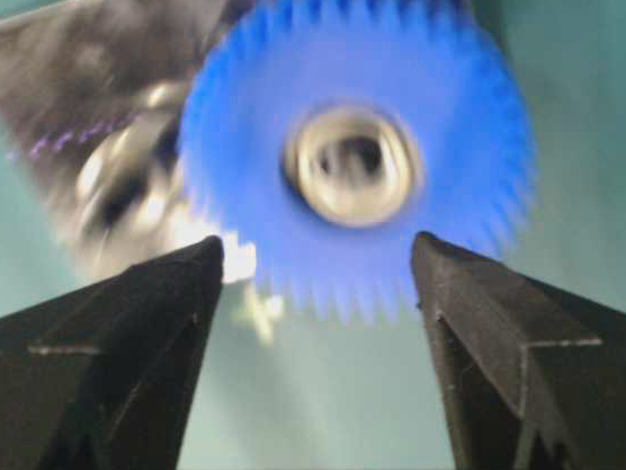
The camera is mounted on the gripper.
Determine the distance from the point at <372, 337> to the point at <7, 451>. (in inches) Reply in plain English.

Straight-line distance, the point at <372, 337> to the point at <7, 451>: 9.7 inches.

Which is closest to the camera between the point at <7, 451> and the point at <519, 316>? Answer in a sentence.

Comparing the point at <7, 451> with the point at <519, 316>, the nearer to the camera is the point at <7, 451>.

the depth at the point at <372, 337> in inches? Answer in a sentence.

Looking through the camera, the point at <372, 337> is about 12.5 inches away.

Measure the point at <622, 143> to the point at <596, 309>, straight line. (in inches) Answer in a sentence.

The Euclidean distance from the point at <622, 143> to the point at <596, 309> measures 6.9 inches.

What depth does the camera see the point at <622, 143> at in inches? Answer in a sentence.

Seen from the camera, the point at <622, 143> lies at a depth of 10.1 inches.

Give the depth of the point at <596, 309> relative to the camera. (in inches) Answer in a sentence.

The point at <596, 309> appears at a camera distance of 4.0 inches.

